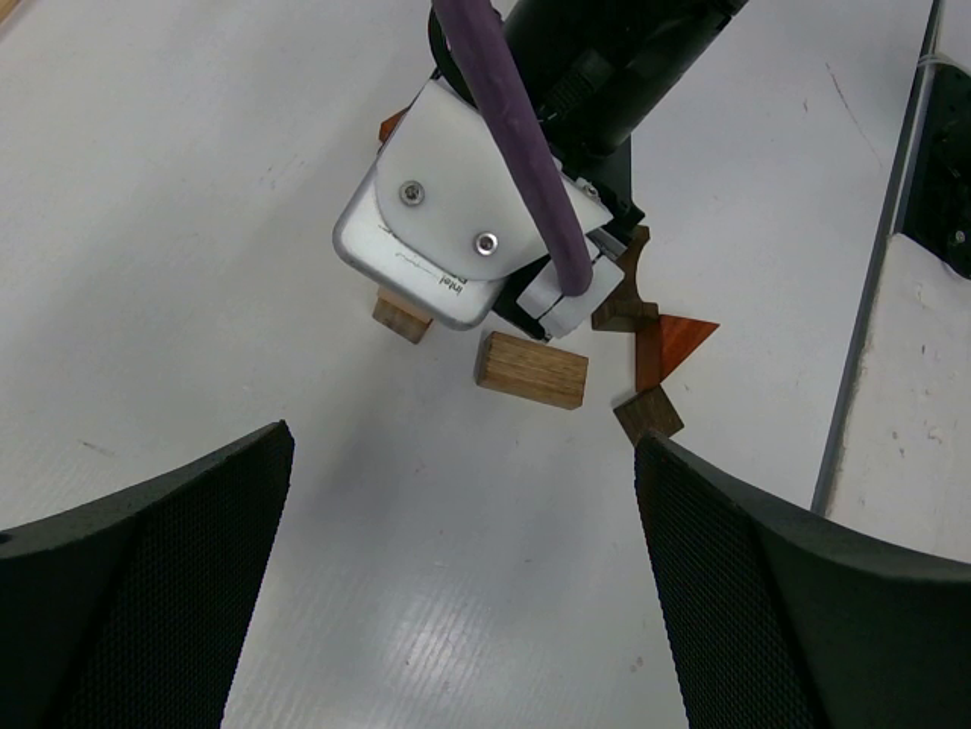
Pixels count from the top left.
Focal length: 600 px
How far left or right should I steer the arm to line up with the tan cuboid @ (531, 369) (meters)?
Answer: Right by 0.031 m.
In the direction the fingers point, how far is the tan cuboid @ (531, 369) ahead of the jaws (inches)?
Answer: 5.1 in.
